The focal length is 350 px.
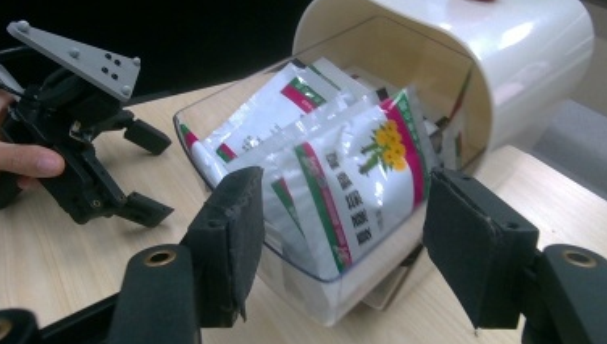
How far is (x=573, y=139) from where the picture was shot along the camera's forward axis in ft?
5.323

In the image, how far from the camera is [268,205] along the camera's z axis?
0.462ft

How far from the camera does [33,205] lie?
0.991ft

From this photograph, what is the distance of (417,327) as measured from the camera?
0.265 m

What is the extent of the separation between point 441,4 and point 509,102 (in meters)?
0.057

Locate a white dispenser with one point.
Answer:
(456,47)

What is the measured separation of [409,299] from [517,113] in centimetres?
18.0

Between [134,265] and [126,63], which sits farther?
[126,63]

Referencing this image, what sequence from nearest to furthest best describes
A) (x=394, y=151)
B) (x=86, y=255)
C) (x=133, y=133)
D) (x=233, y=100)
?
(x=394, y=151)
(x=233, y=100)
(x=86, y=255)
(x=133, y=133)

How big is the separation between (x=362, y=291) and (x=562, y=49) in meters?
0.170

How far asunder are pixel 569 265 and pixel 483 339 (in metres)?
0.248

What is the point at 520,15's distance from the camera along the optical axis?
17.2 cm

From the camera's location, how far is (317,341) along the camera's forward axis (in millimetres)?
249

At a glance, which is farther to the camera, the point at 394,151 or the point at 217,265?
the point at 394,151

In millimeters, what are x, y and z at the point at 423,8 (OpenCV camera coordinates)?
(54, -74, 155)

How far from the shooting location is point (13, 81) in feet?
0.869

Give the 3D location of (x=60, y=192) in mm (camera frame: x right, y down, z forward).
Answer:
(-169, 15, 247)

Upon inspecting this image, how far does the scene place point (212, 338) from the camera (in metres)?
0.243
